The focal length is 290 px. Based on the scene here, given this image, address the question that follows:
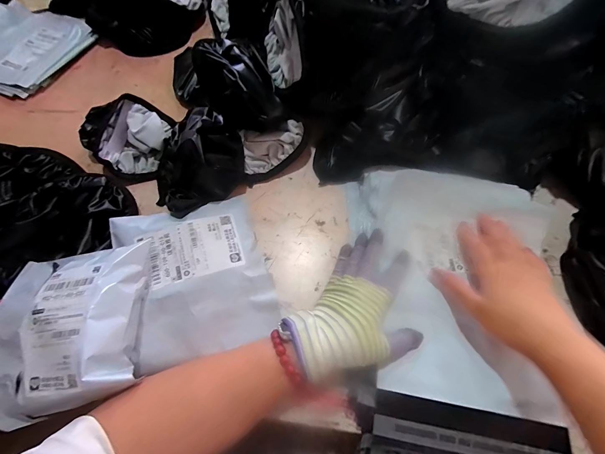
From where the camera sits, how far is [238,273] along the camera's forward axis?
1.178ft

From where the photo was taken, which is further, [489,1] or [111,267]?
[489,1]

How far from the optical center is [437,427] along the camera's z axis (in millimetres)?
310

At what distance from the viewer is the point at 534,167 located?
0.43 m

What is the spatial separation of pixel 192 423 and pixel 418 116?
1.521 feet

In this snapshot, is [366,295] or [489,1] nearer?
[366,295]

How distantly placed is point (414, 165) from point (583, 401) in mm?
304

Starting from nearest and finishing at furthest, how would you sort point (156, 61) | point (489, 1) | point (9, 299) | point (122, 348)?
point (122, 348) → point (9, 299) → point (489, 1) → point (156, 61)

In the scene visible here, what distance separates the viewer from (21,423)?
0.31 metres

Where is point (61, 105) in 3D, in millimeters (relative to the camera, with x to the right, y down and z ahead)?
(-465, -234, 549)

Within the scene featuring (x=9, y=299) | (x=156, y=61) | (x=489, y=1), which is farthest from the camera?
(x=156, y=61)

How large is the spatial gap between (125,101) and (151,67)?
15.3 centimetres

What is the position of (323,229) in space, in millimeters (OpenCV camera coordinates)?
(31, 3, 425)

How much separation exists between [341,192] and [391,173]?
0.08 metres

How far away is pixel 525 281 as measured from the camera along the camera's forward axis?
29.8 cm

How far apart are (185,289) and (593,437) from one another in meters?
0.41

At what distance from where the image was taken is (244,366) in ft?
0.99

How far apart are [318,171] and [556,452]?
433 mm

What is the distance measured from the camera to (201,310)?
0.34 meters

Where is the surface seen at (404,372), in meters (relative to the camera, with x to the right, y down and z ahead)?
(0.116, 0.167, 0.327)

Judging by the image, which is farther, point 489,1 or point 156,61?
point 156,61

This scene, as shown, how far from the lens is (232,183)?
42.2 cm

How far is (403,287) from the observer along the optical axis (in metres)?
0.36
